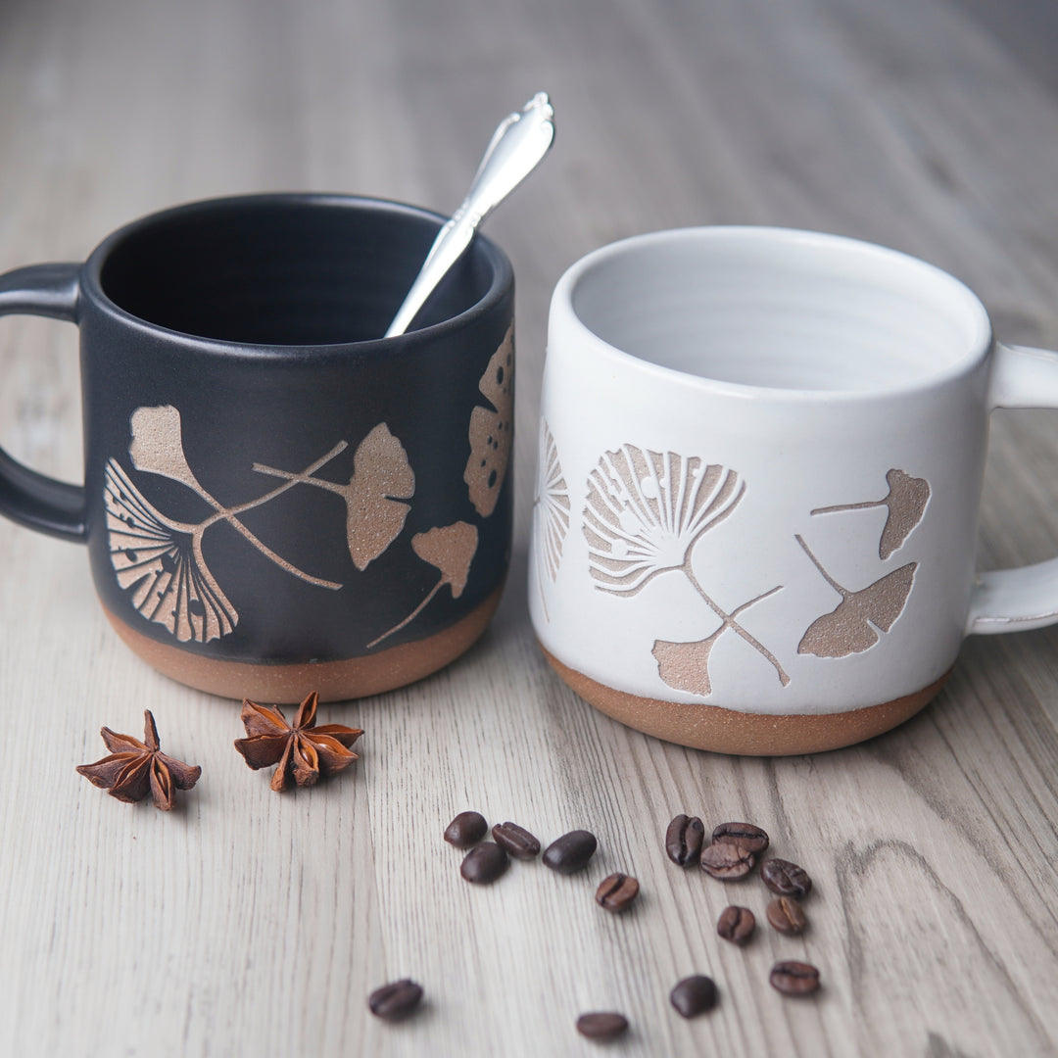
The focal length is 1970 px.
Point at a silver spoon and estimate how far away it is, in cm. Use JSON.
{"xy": [483, 196], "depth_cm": 41.2}
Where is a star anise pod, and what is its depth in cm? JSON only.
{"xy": [294, 743], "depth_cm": 39.4}
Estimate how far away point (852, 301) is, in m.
0.423
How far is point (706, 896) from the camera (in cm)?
37.1
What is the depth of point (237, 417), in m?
0.375
